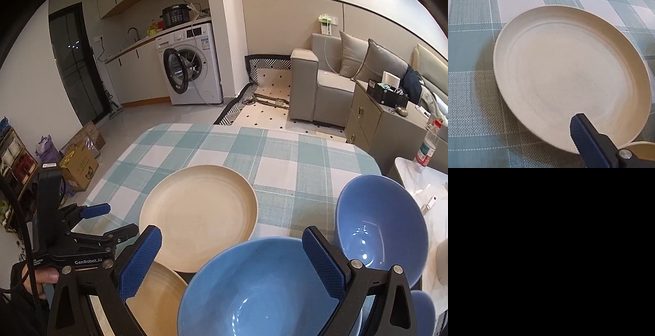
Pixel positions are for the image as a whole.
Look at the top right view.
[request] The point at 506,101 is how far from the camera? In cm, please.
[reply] ~15.2 centimeters
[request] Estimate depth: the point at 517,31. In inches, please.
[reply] ~8.3 inches
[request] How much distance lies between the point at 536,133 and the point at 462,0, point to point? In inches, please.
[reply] ~8.8 inches
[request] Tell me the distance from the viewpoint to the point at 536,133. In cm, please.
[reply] ~14.7 centimeters
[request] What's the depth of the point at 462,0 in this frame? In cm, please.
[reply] ~23.7 centimeters
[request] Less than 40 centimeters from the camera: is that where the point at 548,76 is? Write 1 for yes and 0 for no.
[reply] 1
